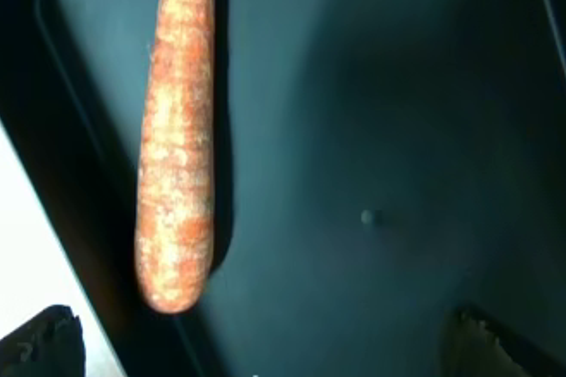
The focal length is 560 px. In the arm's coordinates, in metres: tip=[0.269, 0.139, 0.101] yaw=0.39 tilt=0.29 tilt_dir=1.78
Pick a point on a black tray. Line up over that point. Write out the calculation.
Black tray: pixel (406, 117)
Going straight down, the gripper lands at: (236, 176)
Gap right in the image ≈ 0.062 m
Gap up in the image ≈ 0.022 m
Image right, in the arm's axes = (cos(yaw), sin(yaw)) = (cos(0.39), sin(0.39)) = (0.925, 0.380)
Image up, in the arm's axes = (-sin(yaw), cos(yaw)) = (-0.380, 0.925)
Move = gap right · image right + gap up · image up = 0.062 · (0.925, 0.380) + 0.022 · (-0.380, 0.925) = (0.049, 0.044) m
Goal = tip + move = (0.269, 0.139) + (0.049, 0.044) = (0.318, 0.183) m
Length of the move = √(0.049² + 0.044²) = 0.066 m
Lined up already (within 0.02 m)? 0.066 ≥ 0.02, so no
